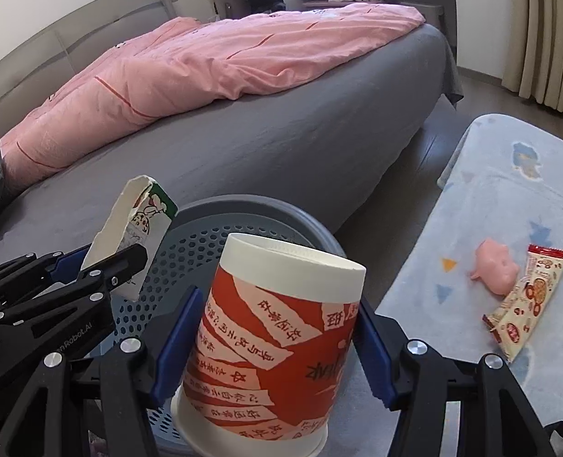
[request] The spot at pixel (196, 217) is how far from the paper cup at pixel (269, 348)? I need it in cm. Round it.
[reply] About 26 centimeters.
[request] What's the distance to the small pink pig toy at pixel (495, 268) from the camera position? I need it in cm. Round it.
[reply] About 17 centimeters.
[request] how far apart the small pink pig toy at pixel (495, 268) and the spot at pixel (295, 163)
I need it in cm. Round it.
[reply] About 31 centimeters.
[request] What distance is the paper cup at pixel (269, 348) from the camera at? I need it in cm. Round it.
[reply] About 8 centimeters.
[request] What's the straight distance from the spot at pixel (414, 316) over to the spot at pixel (505, 272)? I need it in cm. Round it.
[reply] About 8 centimeters.
